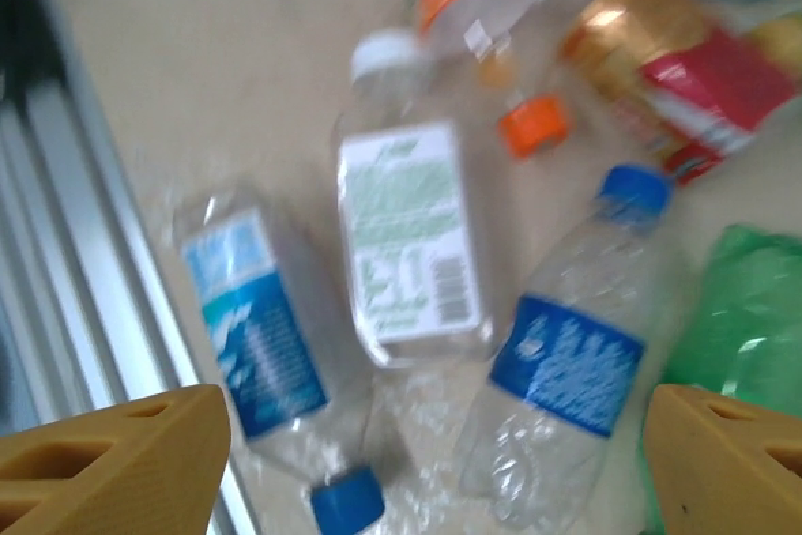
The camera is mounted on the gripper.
Would the left-right distance between the labelled bottle @ x=292, y=362 and the green bottle @ x=779, y=317 start shrinking if the labelled bottle @ x=292, y=362 rolled toward the right of the picture? Answer in JSON. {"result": "yes"}
From the camera's view, which of the two is not the leftmost: the labelled bottle @ x=292, y=362 or the green bottle @ x=779, y=317? Answer in JSON. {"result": "the green bottle"}
